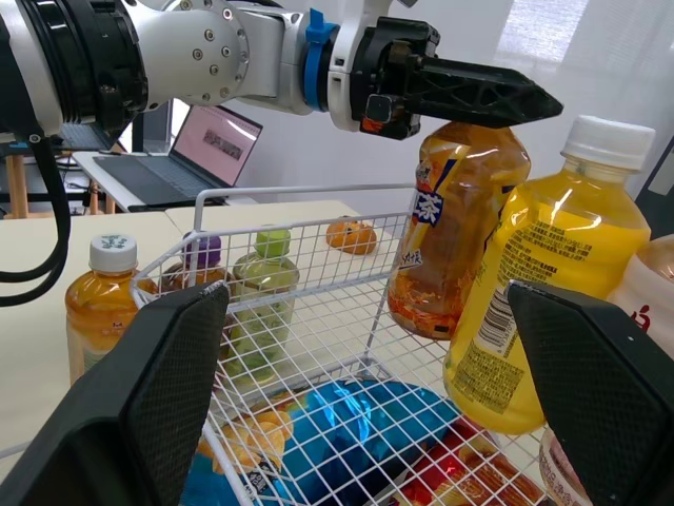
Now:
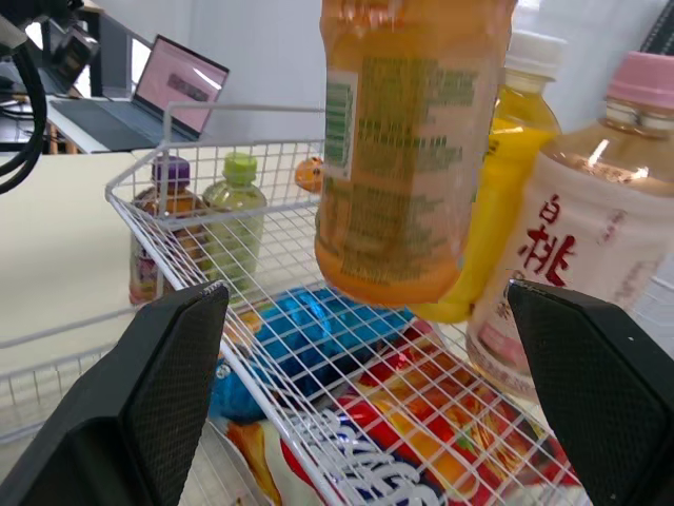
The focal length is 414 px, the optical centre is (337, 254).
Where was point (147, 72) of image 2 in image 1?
[185, 127]
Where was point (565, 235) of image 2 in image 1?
hidden
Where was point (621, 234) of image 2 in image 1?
out of view
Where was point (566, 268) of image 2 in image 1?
hidden
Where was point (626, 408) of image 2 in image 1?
on the gripper
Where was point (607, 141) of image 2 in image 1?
out of view
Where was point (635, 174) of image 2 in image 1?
out of view
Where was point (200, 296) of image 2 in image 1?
on the gripper
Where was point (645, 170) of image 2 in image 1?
out of view
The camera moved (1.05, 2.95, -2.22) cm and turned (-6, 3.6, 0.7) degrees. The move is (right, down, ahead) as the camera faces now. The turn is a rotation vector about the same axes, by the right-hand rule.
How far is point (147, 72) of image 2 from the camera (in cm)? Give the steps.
In image 1: (185, 127)
Lens distortion: small
Without the rotation = (185, 127) rotated by (6, -3.6, -0.7) degrees = (146, 76)
Parallax in y = 76 - 72 = 4 px, too small to triangulate
Depth by eye: about 120.0 cm
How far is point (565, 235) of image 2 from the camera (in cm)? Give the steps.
In image 1: hidden, so can't triangulate
Depth by eye: about 18.3 cm
